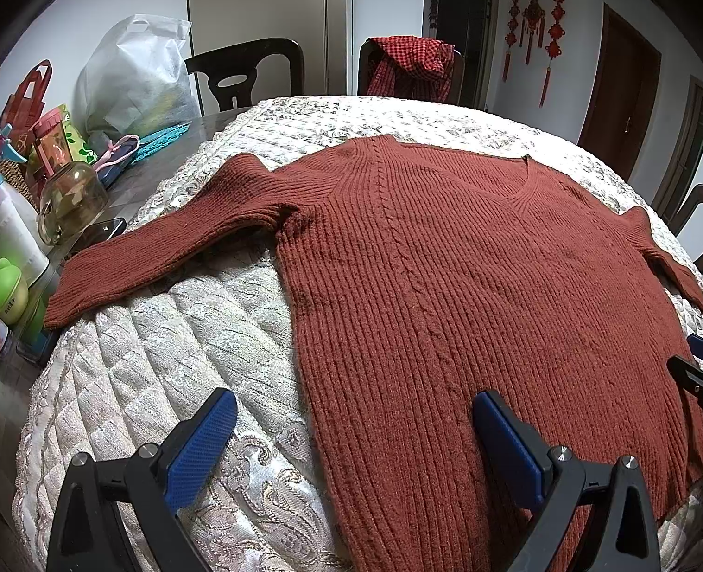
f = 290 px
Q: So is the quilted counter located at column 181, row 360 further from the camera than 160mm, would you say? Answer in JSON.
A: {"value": false}
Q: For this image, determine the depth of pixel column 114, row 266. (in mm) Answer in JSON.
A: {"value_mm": 156}
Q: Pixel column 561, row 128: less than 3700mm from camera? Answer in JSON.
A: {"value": true}
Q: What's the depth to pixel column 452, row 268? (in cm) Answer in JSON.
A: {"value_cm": 15.2}
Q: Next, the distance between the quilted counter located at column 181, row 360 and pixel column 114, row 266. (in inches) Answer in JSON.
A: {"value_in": 4.3}
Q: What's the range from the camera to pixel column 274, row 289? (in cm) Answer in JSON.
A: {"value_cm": 15.2}
